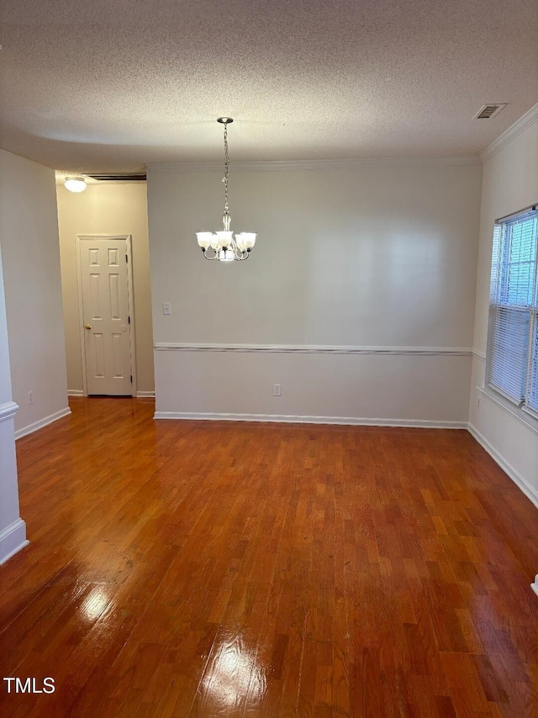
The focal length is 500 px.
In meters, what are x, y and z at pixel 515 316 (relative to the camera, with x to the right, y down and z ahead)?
(1.97, -0.34, 4.04)

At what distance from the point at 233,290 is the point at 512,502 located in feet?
10.7

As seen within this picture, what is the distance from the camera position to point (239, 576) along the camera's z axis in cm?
261

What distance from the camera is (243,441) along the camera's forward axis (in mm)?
4859

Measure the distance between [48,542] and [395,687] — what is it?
2061 millimetres

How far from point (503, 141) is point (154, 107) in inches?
110

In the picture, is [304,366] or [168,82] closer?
[168,82]

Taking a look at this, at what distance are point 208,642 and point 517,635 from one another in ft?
4.31

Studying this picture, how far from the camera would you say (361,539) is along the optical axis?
9.78 ft

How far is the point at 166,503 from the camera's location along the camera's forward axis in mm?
3477

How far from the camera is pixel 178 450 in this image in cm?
459

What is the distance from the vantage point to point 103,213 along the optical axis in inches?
253

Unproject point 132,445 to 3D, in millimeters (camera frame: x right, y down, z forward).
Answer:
(-1285, 815, 4746)

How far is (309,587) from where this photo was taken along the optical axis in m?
2.51

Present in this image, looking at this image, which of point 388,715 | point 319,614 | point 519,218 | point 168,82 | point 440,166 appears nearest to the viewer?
point 388,715

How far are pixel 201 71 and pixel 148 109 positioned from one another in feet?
2.53

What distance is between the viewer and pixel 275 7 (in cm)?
216

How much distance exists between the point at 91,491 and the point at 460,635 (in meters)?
2.62

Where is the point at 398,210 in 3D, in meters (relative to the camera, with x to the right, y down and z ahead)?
(1.30, -1.49, 5.07)

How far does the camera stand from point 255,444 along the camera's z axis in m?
4.78

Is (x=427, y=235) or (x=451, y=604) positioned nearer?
(x=451, y=604)

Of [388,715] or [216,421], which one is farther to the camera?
[216,421]

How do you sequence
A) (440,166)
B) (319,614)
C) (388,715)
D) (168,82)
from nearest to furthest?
(388,715) → (319,614) → (168,82) → (440,166)
